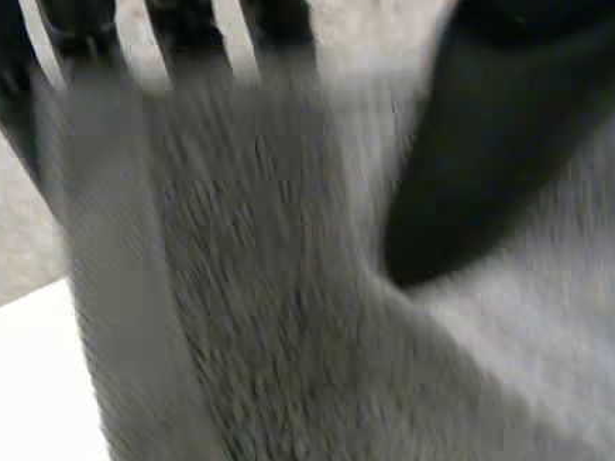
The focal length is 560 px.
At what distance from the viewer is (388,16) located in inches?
25.08

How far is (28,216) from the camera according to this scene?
1.642 feet

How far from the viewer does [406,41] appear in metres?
0.650

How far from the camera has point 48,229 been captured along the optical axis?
510 mm

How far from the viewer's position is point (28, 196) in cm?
49.9

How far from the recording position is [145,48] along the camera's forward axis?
0.529 meters
